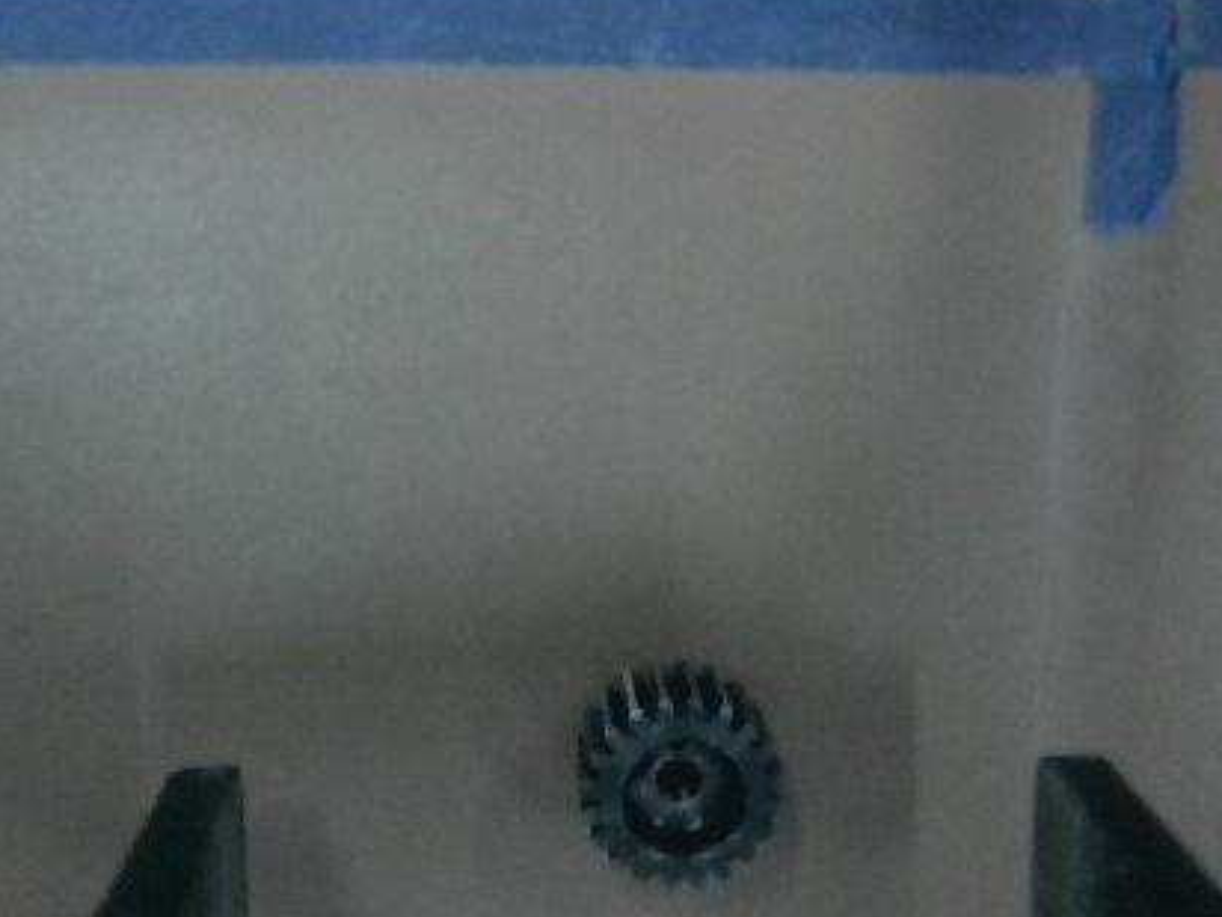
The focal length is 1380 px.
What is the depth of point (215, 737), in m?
0.15
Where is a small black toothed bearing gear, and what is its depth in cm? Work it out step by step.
Pixel: (677, 761)
Endpoints: (665, 667), (693, 879)
Apparent span = √((693 - 665)² + (879 - 667)²) = 214 px
True span ≈ 2.3 cm
Depth = focal length · true span / apparent span = 1380 · 2.3 / 214 = 14.8 cm
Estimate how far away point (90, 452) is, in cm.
15.1
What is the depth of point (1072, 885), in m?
0.14
